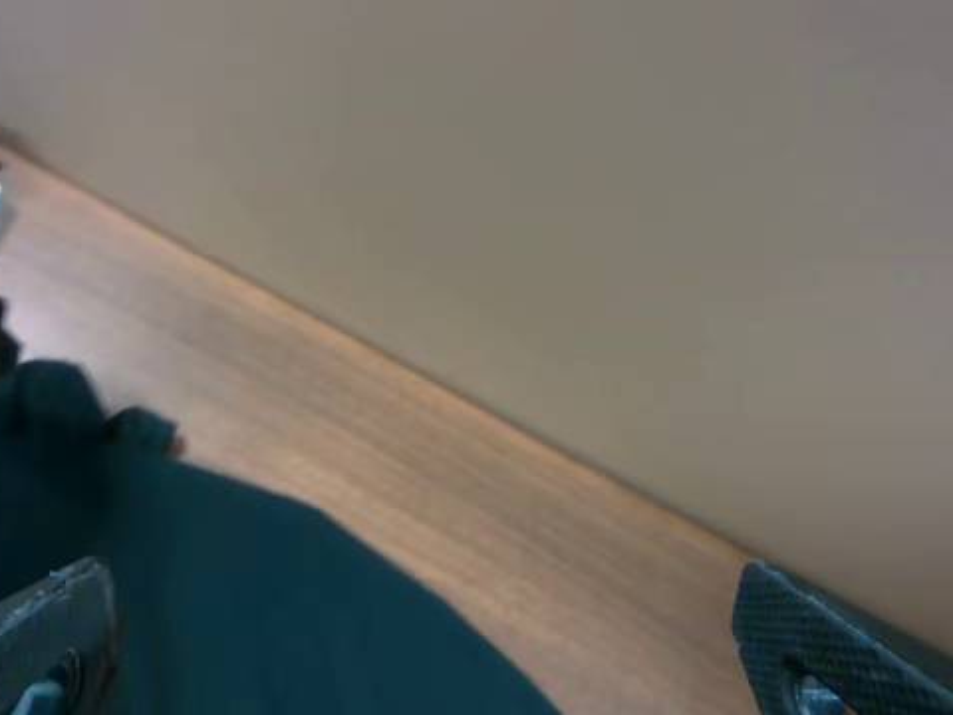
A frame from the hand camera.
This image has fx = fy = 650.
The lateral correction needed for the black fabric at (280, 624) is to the left.
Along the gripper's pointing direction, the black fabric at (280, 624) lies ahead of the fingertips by 0.254 m.
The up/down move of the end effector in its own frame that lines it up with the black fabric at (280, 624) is 0.282 m down.
